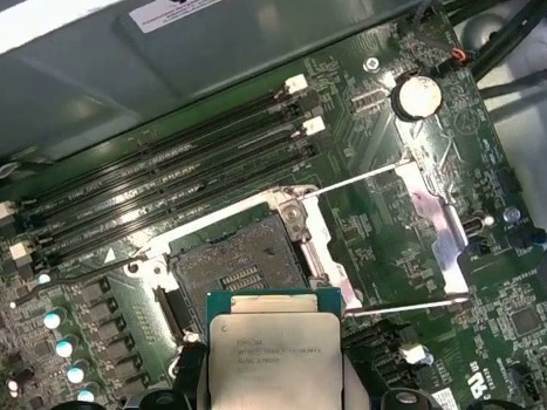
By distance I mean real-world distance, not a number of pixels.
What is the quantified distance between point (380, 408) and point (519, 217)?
158 millimetres

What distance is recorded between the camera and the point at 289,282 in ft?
0.751

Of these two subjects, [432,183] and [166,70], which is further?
[432,183]

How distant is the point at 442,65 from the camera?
0.734 ft

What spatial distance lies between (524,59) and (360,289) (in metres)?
0.149

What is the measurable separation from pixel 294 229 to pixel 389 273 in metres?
0.053

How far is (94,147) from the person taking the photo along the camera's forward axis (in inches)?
8.84

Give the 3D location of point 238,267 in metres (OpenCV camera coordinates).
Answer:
(-0.017, 0.030, 0.227)

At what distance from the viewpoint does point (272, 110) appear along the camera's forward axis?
22.5 centimetres

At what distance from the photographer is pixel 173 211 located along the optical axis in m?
0.225

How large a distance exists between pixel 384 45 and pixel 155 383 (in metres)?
0.202

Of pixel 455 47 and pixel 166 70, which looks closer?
pixel 166 70

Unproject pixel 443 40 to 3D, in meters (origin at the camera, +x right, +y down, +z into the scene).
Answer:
(0.083, -0.080, 0.227)

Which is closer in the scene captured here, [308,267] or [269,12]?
[269,12]

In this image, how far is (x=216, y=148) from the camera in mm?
224

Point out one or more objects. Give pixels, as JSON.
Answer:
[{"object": "cpu cover", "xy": [443, 238]}]

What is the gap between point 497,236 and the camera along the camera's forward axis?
236mm

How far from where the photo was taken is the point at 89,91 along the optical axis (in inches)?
5.84
